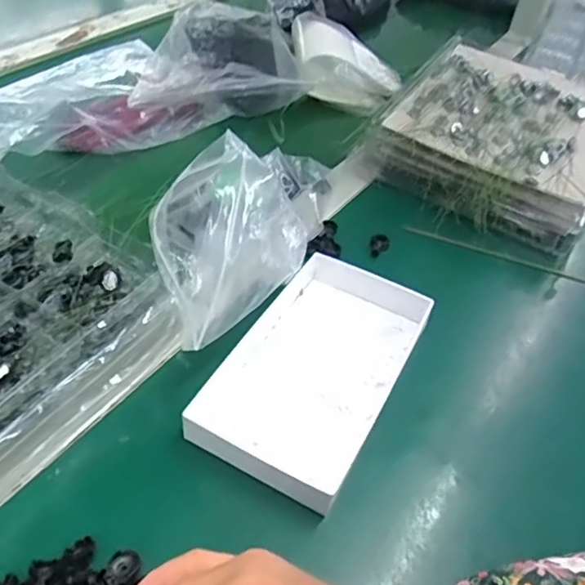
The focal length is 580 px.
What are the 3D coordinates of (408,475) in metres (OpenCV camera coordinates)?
(0.069, 0.110, 0.348)

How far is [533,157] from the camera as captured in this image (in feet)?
1.691

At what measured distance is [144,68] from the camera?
2.125 feet

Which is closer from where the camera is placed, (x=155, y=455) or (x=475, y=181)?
(x=155, y=455)

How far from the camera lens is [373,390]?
392 mm

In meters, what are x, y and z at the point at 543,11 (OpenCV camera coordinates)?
(0.367, -0.412, 0.851)

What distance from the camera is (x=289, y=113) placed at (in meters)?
0.745

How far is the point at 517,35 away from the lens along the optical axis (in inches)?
35.24

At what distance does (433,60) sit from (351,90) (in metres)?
0.093

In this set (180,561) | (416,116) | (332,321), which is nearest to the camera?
(180,561)

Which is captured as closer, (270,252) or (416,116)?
(270,252)

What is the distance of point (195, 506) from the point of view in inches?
12.95

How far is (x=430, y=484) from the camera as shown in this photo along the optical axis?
34.7cm

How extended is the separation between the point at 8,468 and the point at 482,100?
0.506 m

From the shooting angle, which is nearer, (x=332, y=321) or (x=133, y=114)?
(x=332, y=321)

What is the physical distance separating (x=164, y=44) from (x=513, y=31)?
55.8cm

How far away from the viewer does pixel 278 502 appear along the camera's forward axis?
1.089 ft

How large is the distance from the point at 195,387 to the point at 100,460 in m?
0.072

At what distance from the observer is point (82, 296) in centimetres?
37.5

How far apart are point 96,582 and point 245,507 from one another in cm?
8.6

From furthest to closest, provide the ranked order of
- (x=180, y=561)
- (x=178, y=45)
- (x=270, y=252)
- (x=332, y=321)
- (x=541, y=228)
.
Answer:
1. (x=178, y=45)
2. (x=541, y=228)
3. (x=332, y=321)
4. (x=270, y=252)
5. (x=180, y=561)

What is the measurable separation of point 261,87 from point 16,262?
300 mm

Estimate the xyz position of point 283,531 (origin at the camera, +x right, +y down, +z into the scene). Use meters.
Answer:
(-0.005, 0.133, 0.323)
